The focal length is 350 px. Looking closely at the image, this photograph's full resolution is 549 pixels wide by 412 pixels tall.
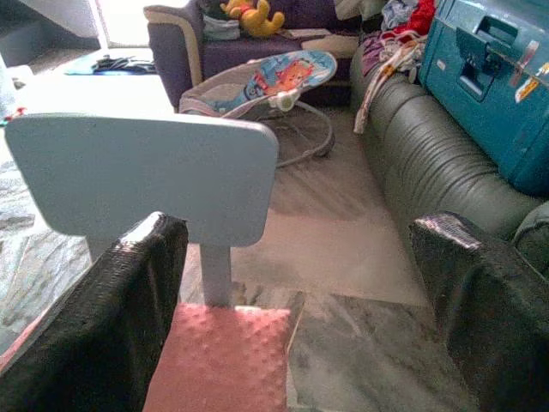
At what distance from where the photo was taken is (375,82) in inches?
47.00

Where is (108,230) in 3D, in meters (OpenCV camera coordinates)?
(-0.255, 0.043, 0.531)

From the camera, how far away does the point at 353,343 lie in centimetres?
90.4

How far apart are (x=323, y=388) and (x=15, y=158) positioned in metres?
0.770

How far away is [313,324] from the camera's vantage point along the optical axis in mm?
941

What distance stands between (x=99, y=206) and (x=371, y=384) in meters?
0.727

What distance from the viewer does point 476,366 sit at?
0.242 ft

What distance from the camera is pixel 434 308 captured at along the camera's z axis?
0.091m

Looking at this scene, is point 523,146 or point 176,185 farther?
point 523,146

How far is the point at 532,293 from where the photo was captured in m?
0.062

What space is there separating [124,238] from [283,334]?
518 millimetres

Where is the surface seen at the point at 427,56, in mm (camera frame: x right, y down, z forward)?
(436, -419, 1005)

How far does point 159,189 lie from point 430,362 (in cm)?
79.0

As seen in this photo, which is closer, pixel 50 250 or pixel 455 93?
pixel 455 93

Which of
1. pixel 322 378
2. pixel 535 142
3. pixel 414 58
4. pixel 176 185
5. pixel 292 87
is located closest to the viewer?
pixel 176 185

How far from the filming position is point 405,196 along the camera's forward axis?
954mm

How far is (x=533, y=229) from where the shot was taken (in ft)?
1.810

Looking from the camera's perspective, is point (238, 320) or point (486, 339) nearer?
point (486, 339)

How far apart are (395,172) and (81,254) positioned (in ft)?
3.283

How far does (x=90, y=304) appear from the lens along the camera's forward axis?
0.059 metres

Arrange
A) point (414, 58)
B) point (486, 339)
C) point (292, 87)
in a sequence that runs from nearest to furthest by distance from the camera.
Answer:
point (486, 339) < point (414, 58) < point (292, 87)

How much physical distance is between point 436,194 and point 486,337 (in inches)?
31.21

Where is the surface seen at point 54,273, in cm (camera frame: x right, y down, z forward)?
(-66.7, 21.5, 105.0)
